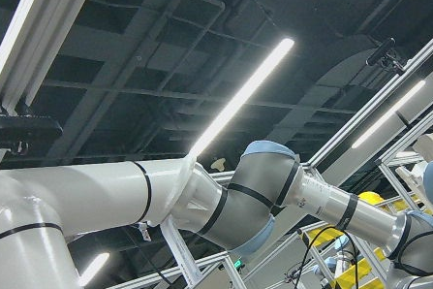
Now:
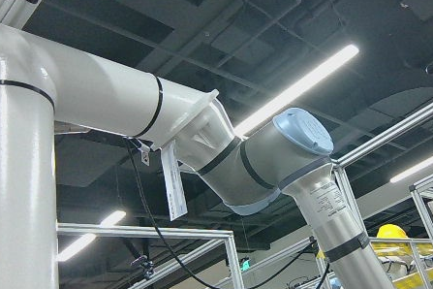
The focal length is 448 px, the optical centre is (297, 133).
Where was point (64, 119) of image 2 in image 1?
[70, 234]
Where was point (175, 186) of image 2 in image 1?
[185, 256]
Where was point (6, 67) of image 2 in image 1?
[11, 215]
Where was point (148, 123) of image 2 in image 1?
[144, 209]
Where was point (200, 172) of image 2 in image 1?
[200, 232]
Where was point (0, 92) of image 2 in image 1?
[15, 241]
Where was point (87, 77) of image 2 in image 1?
[80, 190]
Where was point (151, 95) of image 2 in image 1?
[138, 182]
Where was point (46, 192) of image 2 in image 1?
out of view
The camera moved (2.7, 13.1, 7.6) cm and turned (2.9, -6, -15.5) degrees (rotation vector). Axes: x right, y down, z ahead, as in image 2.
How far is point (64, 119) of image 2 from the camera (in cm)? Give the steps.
Match in image 1: (70, 234)
Lens distortion: small
With the camera's turn undone = (70, 234) rotated by (-2.9, 6, 15.5) degrees = (103, 196)
Parallax in y = 196 - 119 = 77 px
Pixels from centre = 196 - 133 = 63 px
Depth = (focal length * move down - pixels from centre * move ahead) / parallax = (448 * 13.1 - 63 * 7.6) / 77 = (5868.8 - 478.8) / 77 = 5390 / 77 = 70.0 cm
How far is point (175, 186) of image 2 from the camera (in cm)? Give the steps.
Match in image 1: (185, 256)
Lens distortion: small
With the camera's turn undone = (185, 256) rotated by (-2.9, 6, 15.5) degrees = (201, 249)
Parallax in y = 249 - 186 = 63 px
Pixels from centre = 249 - 133 = 116 px
Depth = (focal length * move down - pixels from centre * move ahead) / parallax = (448 * 13.1 - 116 * 7.6) / 63 = (5868.8 - 881.6) / 63 = 4987.2 / 63 = 79.2 cm
